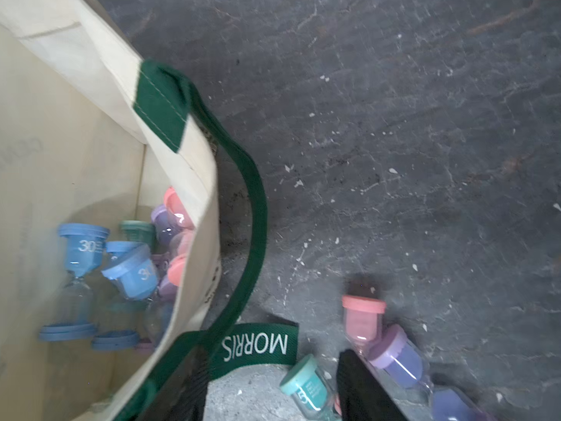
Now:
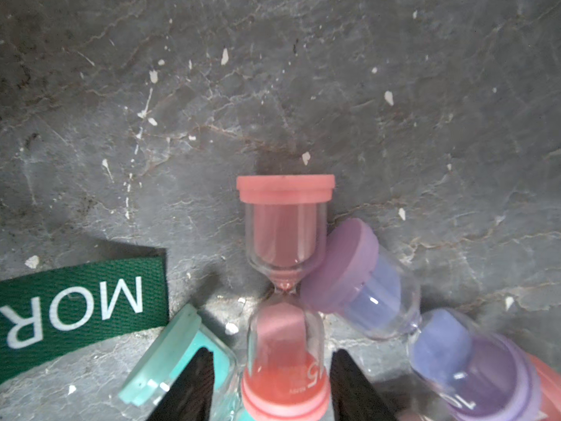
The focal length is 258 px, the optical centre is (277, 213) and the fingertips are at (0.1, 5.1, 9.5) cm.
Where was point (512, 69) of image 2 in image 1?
[481, 262]
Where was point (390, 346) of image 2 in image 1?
[421, 409]
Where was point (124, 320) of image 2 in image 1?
[277, 356]
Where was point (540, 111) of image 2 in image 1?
[500, 284]
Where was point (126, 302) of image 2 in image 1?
[279, 346]
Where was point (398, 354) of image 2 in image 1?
[426, 417]
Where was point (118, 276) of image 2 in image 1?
[278, 332]
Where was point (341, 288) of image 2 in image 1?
[388, 357]
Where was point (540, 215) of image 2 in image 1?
[511, 343]
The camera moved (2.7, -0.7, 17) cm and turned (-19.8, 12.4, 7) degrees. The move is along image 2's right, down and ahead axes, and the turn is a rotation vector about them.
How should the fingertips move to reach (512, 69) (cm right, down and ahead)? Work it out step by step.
In image 1: (481, 262)
Lens distortion: small
Without the rotation = (481, 262) rotated by (19.8, -12.4, -7) degrees = (402, 152)
Shift in x = 402 − 512 = -110 px
Pixels from centre = 402 − 277 = 125 px
Depth = (focal length × move right − pixels from centre × move ahead) / shift = (258 × 2.7 − 125 × 17) / (-110) = (696.6 − 2125) / (-110) = -1428.4 / (-110) = 13.0 cm
Right of the camera ≈ 12.0 cm
Down from the camera ≈ -6.8 cm
From the fingertips = (right, down, depth) − fingertips = (12.0, -6.8, 13.0) − (0.1, 5.1, 9.5) = (11.9, -11.9, 3.5) cm
Between the fingers? no
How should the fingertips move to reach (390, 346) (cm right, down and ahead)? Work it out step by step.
In image 1: (421, 409)
Lens distortion: small, but non-square pixels can throw off triangulation
Estimated depth ≈ 14.8 cm
Right of the camera ≈ 6.5 cm
Down from the camera ≈ 7.2 cm
From the fingertips = (right, down, depth) − fingertips = (6.5, 7.2, 14.8) − (0.1, 5.1, 9.5) = (6.4, 2.1, 5.3) cm
Between the fingers? no
